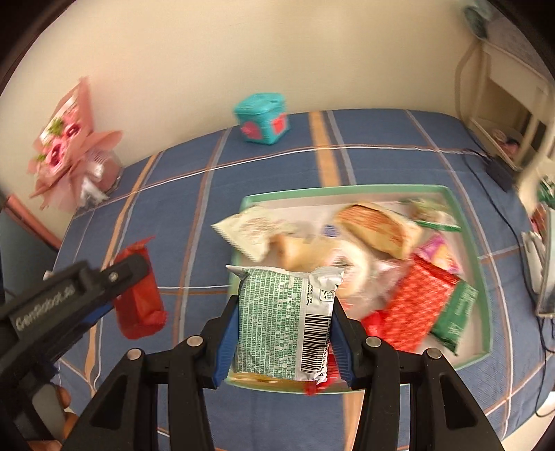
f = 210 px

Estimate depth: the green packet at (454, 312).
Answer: 15.7 centimeters.
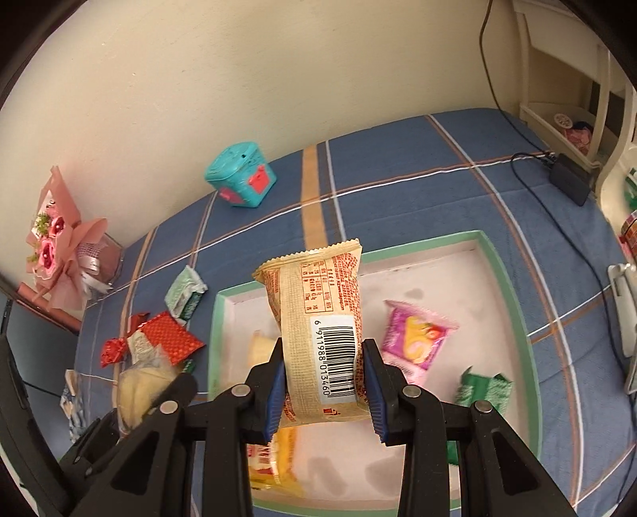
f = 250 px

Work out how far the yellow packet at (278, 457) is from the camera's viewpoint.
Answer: It's about 15.7 centimeters away.
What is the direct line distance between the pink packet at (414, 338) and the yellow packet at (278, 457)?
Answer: ~14.3 centimeters
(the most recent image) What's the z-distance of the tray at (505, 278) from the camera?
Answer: Roughly 16.4 centimeters.
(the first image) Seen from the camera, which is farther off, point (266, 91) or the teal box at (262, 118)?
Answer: Point (266, 91) is deeper.
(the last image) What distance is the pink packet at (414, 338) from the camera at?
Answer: It's about 16.5 centimeters away.
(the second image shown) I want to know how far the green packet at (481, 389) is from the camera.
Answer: Estimated at 13.7 centimeters.
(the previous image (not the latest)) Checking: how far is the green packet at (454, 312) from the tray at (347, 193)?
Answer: About 19.8 centimeters, straight-line.
